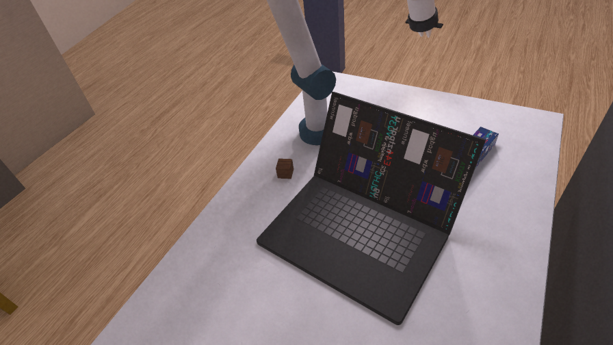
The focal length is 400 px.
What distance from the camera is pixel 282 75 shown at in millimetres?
2838

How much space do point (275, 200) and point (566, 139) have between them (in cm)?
188.2

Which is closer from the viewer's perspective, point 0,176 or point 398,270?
point 398,270

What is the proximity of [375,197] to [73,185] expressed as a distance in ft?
6.41

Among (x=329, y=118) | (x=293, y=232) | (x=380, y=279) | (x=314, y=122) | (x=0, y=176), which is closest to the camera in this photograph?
(x=380, y=279)

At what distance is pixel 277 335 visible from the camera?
2.442 ft

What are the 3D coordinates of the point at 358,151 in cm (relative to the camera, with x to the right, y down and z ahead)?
(11.9, -4.8, 92.7)

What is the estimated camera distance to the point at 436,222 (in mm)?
861

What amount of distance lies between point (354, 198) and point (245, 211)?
26.3 centimetres

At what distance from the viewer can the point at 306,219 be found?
2.997 ft

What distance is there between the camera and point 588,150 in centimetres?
113.2

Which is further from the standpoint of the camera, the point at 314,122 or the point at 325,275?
the point at 314,122

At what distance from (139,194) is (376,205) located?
5.252 ft

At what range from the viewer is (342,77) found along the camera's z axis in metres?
1.34

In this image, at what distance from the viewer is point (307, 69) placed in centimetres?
95.2

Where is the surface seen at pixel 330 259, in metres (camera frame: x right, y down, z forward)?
(0.050, 0.181, 0.834)

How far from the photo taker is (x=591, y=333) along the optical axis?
2.449 ft

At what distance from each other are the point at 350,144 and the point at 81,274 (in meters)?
1.51

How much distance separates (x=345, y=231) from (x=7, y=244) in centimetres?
191.5

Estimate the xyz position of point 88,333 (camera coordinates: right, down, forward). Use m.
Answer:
(-0.872, 0.645, 1.609)

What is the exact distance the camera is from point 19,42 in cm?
216.9

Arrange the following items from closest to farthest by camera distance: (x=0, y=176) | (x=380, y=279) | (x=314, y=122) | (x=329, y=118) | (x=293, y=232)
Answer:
1. (x=380, y=279)
2. (x=293, y=232)
3. (x=329, y=118)
4. (x=314, y=122)
5. (x=0, y=176)
